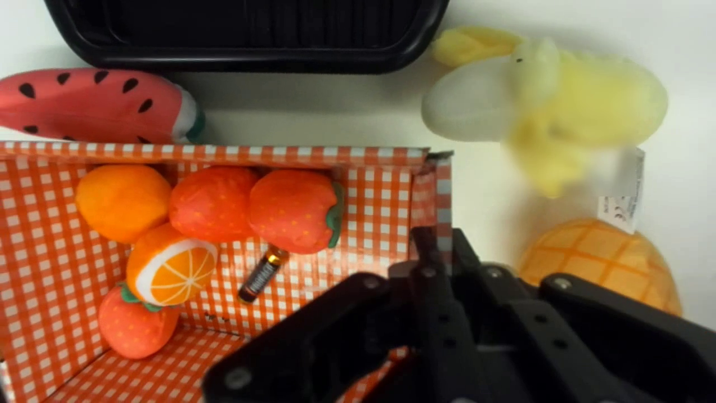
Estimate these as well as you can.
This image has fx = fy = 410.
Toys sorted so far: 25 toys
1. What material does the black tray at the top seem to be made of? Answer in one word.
Plastic
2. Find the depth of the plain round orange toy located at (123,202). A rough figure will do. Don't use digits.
Two hundred thirty-three millimetres.
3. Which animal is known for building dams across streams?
Beavers are known for building dams across streams.
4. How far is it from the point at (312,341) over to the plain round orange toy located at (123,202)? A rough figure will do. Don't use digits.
One hundred eighty-seven millimetres.
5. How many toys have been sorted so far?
25 toys
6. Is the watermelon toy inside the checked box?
No, the watermelon toy is lying outside the box.
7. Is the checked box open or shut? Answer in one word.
Open
